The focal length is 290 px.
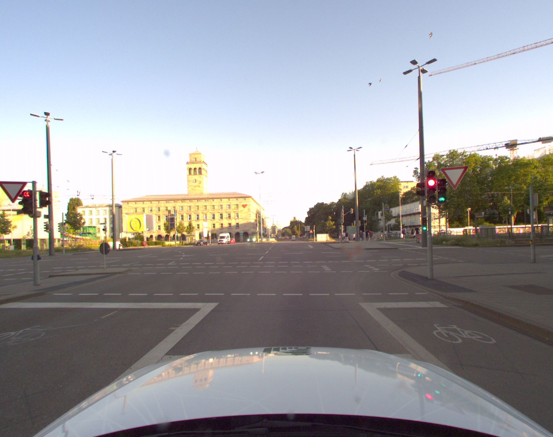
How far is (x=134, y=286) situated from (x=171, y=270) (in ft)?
14.5

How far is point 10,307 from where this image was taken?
656 centimetres

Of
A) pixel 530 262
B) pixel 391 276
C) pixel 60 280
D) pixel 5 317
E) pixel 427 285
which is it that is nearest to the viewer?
pixel 5 317

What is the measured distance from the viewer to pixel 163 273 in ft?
40.7

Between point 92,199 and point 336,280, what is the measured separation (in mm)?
39075

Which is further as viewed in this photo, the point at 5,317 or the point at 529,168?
the point at 529,168

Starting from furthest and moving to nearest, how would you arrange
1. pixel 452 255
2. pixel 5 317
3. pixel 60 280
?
pixel 452 255, pixel 60 280, pixel 5 317

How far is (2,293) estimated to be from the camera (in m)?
7.99

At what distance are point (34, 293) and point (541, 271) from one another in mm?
15948

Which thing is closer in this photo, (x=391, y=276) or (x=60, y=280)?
(x=391, y=276)

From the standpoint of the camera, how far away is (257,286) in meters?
8.79

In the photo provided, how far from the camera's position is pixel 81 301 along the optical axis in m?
7.04

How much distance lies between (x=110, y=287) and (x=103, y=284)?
28.0 inches

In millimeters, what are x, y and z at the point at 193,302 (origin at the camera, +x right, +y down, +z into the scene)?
(-1914, 1948, 6755)

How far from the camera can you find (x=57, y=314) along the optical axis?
593cm

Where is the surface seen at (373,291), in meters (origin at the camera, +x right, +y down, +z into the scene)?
(2.69, 1.99, 7.91)

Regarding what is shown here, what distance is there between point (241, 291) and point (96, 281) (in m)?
6.00

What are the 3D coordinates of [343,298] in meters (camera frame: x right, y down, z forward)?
(1.67, 1.94, 7.08)

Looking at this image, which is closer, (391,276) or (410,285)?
(410,285)

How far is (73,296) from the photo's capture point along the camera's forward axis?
7.72m

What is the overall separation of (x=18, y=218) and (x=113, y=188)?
33.4 m

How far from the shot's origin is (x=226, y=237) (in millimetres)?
71523

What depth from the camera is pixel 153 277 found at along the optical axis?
37.1 feet
